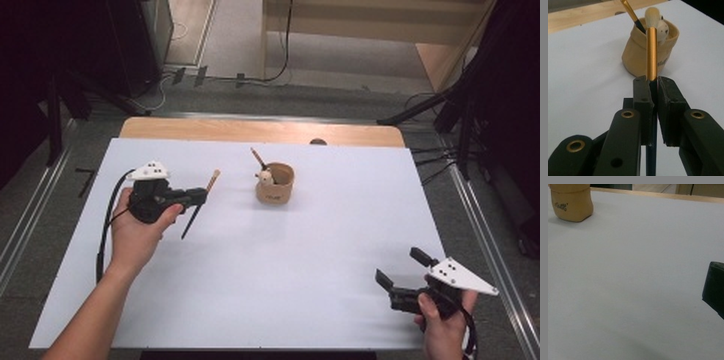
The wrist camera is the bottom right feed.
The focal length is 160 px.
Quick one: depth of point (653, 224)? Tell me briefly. It's 29.8 cm away.
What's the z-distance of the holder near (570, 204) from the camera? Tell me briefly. The camera is 28.8 cm from the holder near (570, 204).
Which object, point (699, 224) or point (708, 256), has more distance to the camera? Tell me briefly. Point (699, 224), by depth.
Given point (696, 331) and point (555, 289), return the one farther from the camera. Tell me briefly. Point (555, 289) is the farther one.
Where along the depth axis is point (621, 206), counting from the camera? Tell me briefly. Approximately 37.0 cm.
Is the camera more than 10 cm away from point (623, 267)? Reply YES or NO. YES.
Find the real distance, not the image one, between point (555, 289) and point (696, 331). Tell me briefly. Around 15.7 cm.
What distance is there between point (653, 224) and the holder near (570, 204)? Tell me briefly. ~16.0 cm
